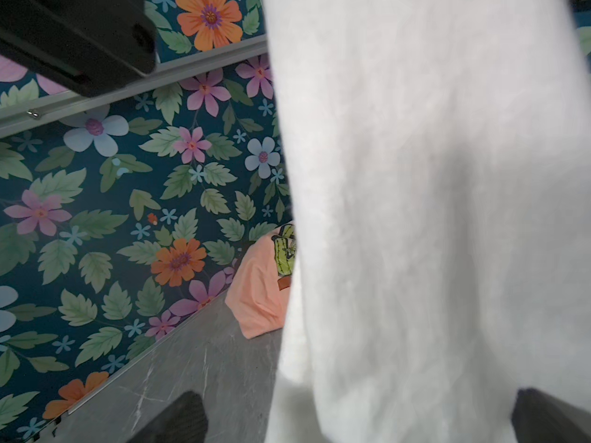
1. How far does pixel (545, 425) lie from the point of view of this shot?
Estimated at 6.6 cm.
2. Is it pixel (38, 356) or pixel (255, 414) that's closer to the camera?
Pixel (255, 414) is closer to the camera.
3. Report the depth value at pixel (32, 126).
49.7 cm or so.
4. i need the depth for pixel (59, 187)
Roughly 56.2 cm from the viewpoint.
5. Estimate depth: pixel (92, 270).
Its depth is about 61.7 cm.
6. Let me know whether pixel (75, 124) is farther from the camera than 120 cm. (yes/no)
No
